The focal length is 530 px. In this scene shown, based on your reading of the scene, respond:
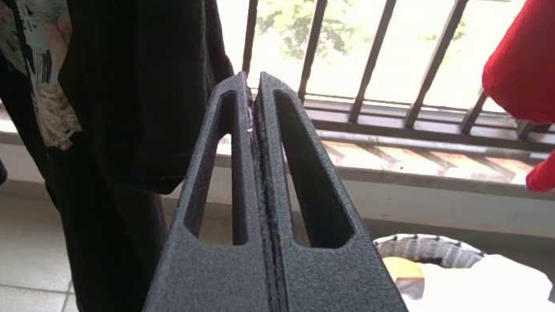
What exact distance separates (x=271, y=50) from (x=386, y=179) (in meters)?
0.407

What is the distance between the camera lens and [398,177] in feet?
4.149

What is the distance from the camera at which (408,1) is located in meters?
1.064

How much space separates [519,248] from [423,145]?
1.471 feet

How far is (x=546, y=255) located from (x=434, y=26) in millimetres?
763

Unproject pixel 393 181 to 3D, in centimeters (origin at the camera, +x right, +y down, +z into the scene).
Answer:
(26.5, 5.7, 128.1)

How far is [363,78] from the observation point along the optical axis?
3.835ft

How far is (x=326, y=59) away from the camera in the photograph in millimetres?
1180

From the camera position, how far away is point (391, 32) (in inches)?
44.13

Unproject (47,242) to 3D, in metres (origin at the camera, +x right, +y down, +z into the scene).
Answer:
(-0.601, 0.228, 1.312)

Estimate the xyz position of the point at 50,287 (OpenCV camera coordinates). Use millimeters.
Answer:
(-561, 326, 1250)

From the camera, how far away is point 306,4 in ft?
3.520

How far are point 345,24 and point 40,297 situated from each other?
0.959 m

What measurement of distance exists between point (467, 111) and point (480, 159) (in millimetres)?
124

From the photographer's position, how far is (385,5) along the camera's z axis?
1050 millimetres

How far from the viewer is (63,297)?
1.238 m

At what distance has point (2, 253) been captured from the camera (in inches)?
50.13

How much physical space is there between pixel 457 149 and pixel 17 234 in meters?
1.128
